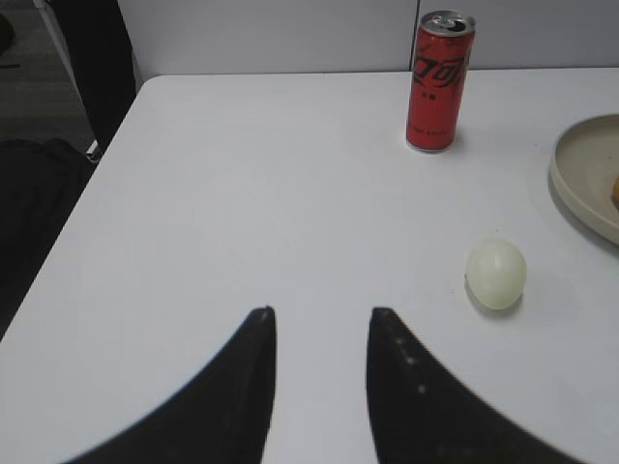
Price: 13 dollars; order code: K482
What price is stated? 13 dollars
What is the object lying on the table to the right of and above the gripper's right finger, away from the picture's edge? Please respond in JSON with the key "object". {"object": "egg"}
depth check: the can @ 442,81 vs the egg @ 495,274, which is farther the can
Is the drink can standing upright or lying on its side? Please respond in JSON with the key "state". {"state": "upright"}
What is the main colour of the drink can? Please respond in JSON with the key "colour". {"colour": "red"}
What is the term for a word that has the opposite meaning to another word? A word with the opposite meaning to another is called an antonym.
